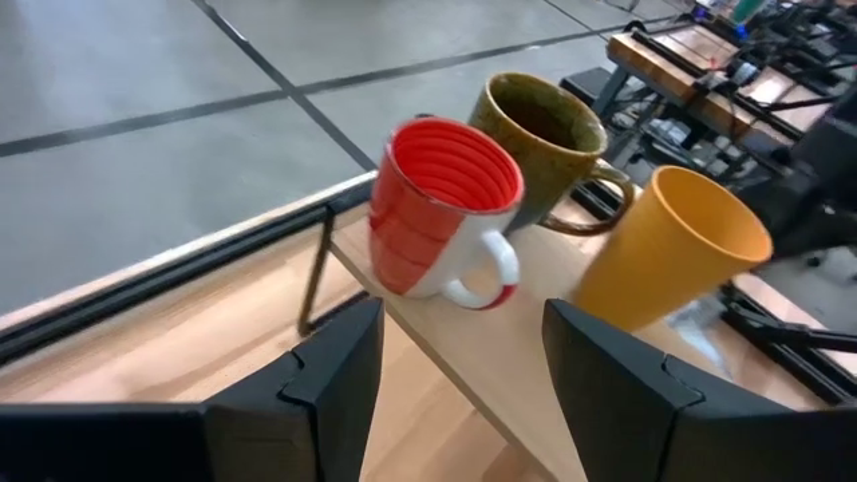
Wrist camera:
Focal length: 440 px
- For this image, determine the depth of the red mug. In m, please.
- 0.231 meters
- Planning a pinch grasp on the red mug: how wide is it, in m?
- 0.088 meters
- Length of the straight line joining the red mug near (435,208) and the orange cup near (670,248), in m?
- 0.158 meters
